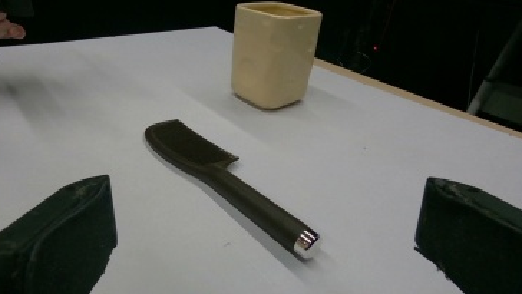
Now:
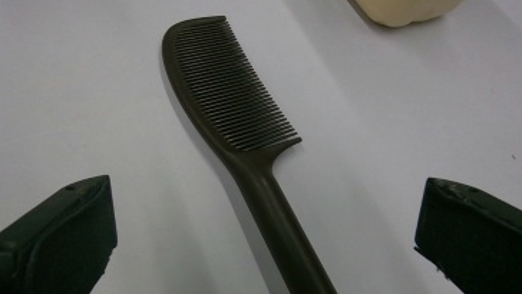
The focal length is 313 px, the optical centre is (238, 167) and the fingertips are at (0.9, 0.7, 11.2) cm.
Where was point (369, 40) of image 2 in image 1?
[264, 117]
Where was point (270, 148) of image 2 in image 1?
[222, 161]
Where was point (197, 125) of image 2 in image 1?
[176, 163]
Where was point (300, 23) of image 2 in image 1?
[222, 115]
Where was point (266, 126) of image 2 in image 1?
[216, 154]
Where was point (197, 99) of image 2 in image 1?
[171, 149]
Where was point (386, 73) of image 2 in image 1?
[279, 128]
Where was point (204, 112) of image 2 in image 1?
[177, 153]
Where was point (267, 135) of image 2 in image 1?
[218, 157]
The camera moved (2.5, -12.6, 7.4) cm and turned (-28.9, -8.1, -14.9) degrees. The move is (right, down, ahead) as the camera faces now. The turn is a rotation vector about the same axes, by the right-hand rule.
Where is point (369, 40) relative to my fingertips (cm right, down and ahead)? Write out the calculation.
Match in image 1: (264, 117)
Lens distortion: small
Without the rotation = (264, 117) rotated by (28.9, 8.1, 14.9) degrees = (362, -61)
Disparity in y = -61 - 40 = -101 px
Pixels from centre = -61 - 167 = -228 px
Depth = (focal length * move down - pixels from centre * move ahead) / disparity = (313 * (-12.6) - (-228) * 7.4) / (-101) = (-3943.8 - (-1687.2)) / (-101) = -2256.6 / (-101) = 22.3 cm
Right of the camera = (x - centre x) * depth / focal length = (369 - 238) * 22.3 / 313 = 9.3 cm
Down from the camera = (y - centre y) * depth / focal length = (40 - 167) * 22.3 / 313 = -9.0 cm
From the fingertips = (right, down, depth) - fingertips = (9.3, -9.0, 22.3) - (0.9, 0.7, 11.2) = (8.4, -9.7, 11.1) cm
Would the fingertips close on that exact spot? no
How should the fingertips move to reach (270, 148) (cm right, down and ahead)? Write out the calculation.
Match in image 1: (222, 161)
Lens distortion: small
Without the rotation = (222, 161) rotated by (28.9, 8.1, 14.9) degrees = (293, -11)
Disparity in y = -11 - 148 = -159 px
Pixels from centre = -11 - 167 = -178 px
Depth = (focal length * move down - pixels from centre * move ahead) / disparity = (313 * (-12.6) - (-178) * 7.4) / (-159) = (-3943.8 - (-1317.2)) / (-159) = -2626.6 / (-159) = 16.5 cm
Right of the camera = (x - centre x) * depth / focal length = (270 - 238) * 16.5 / 313 = 1.7 cm
Down from the camera = (y - centre y) * depth / focal length = (148 - 167) * 16.5 / 313 = -1.0 cm
From the fingertips = (right, down, depth) - fingertips = (1.7, -1.0, 16.5) - (0.9, 0.7, 11.2) = (0.8, -1.7, 5.3) cm
Would the fingertips close on that exact spot? no
